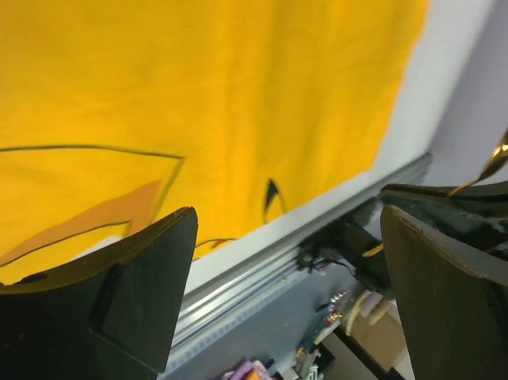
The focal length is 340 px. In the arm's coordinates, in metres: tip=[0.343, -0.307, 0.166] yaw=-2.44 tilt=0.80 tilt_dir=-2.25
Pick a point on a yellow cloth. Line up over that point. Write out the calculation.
Yellow cloth: pixel (167, 86)
Going straight down, the gripper lands at: (138, 101)
Error right in the image ~ 0.021 m
Error up in the image ~ 0.003 m
Image right, in the arm's axes = (cos(yaw), sin(yaw)) = (cos(-2.44), sin(-2.44)) = (-0.764, -0.645)
Image up, in the arm's axes = (-sin(yaw), cos(yaw)) = (0.645, -0.764)
Move = error right * image right + error up * image up = 0.021 * (-0.764, -0.645) + 0.003 * (0.645, -0.764) = (-0.014, -0.016) m
Goal = tip + move = (0.343, -0.307) + (-0.014, -0.016) = (0.329, -0.323) m
Distance to move = sqrt((-0.014)**2 + (-0.016)**2) = 0.021 m
Lined up before moving (within 0.02 m)? 0.021 >= 0.02, so no
